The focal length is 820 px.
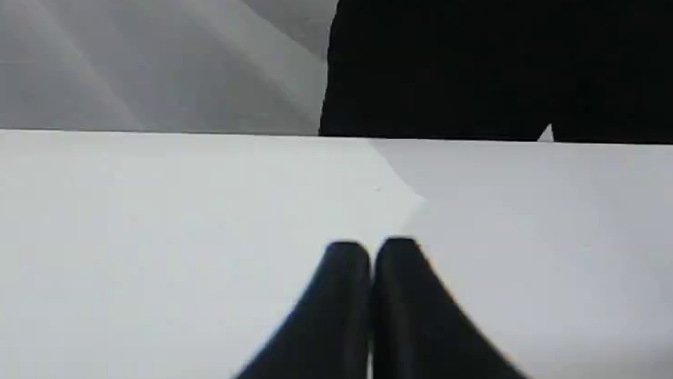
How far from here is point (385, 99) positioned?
0.760m

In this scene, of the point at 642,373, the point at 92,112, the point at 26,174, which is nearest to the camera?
the point at 642,373

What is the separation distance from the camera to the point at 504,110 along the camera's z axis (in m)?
0.743

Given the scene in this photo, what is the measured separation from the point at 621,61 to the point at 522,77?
0.279 feet

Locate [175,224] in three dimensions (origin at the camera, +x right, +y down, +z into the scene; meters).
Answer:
(-0.112, 0.024, 0.583)

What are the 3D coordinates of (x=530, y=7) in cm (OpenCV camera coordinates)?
(16.4, -15.2, 67.9)

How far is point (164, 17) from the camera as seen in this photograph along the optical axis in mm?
1215

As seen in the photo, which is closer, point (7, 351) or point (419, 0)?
point (7, 351)

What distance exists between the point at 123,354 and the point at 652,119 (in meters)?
0.509

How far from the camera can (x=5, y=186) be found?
2.084ft

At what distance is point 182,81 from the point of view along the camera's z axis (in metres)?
1.268

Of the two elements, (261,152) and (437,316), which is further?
(261,152)

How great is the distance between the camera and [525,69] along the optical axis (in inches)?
28.18

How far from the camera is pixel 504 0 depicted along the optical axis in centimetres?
67.8

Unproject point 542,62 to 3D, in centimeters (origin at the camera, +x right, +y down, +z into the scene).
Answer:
(18.1, -11.1, 71.1)

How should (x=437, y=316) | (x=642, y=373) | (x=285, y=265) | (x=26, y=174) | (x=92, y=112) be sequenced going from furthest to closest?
(x=92, y=112), (x=26, y=174), (x=285, y=265), (x=642, y=373), (x=437, y=316)

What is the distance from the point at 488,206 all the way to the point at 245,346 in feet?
0.739

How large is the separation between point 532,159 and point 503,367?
2.008 feet

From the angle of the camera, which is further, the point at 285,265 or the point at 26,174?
the point at 26,174

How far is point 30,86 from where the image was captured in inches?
49.20

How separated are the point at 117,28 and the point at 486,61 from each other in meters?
0.691

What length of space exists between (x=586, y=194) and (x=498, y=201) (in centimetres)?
6.9

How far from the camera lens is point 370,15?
726 mm
